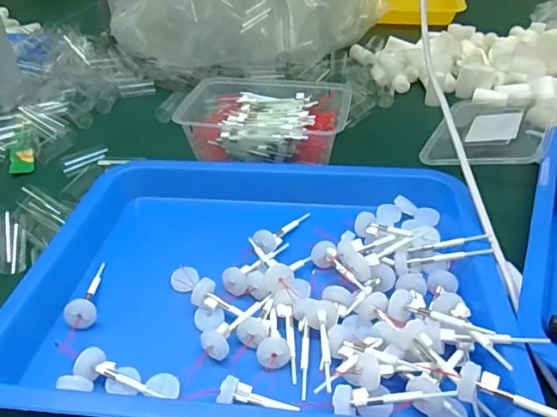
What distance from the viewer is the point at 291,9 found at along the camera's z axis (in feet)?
2.172

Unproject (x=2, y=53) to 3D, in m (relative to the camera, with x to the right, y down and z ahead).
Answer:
(-0.362, -0.203, 0.633)

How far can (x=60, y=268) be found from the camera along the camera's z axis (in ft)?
1.203

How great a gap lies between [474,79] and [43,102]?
540 mm

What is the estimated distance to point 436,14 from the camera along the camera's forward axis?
899 millimetres

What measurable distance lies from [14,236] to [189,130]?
0.185 metres

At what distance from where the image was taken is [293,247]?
1.311ft

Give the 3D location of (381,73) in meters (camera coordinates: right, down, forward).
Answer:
(0.143, -0.188, 0.680)

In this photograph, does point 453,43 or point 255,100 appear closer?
point 255,100

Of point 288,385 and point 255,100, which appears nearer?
point 288,385

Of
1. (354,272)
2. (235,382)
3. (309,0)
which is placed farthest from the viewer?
(309,0)

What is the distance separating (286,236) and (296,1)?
394mm

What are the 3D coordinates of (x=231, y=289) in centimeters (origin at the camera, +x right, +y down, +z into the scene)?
(-3.5, 6.0, 35.8)

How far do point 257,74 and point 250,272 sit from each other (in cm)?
41.8

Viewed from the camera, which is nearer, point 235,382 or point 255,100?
point 235,382

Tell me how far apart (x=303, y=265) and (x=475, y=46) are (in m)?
0.488

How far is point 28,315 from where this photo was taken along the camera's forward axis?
1.084 feet

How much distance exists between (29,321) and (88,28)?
84.2cm

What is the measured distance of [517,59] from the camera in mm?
644

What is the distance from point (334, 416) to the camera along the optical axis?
0.265 m

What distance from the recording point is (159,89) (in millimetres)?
683

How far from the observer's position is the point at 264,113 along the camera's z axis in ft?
1.705

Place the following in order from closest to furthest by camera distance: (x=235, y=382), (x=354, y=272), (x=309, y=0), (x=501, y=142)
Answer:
(x=235, y=382) → (x=354, y=272) → (x=501, y=142) → (x=309, y=0)
